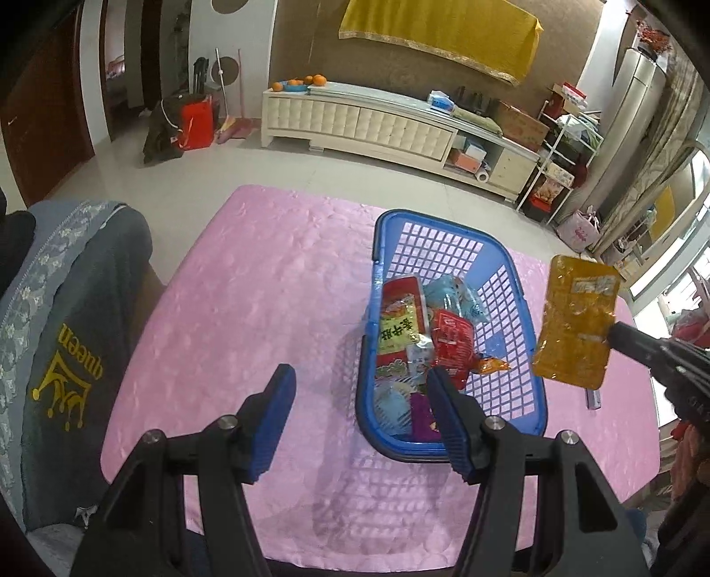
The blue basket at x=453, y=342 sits 28.7 cm from the camera.
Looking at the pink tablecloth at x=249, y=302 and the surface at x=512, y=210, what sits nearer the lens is the pink tablecloth at x=249, y=302.
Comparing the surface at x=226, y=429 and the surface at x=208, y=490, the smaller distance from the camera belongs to the surface at x=208, y=490.
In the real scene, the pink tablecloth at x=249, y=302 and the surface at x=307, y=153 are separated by 139.2 cm, point to point.
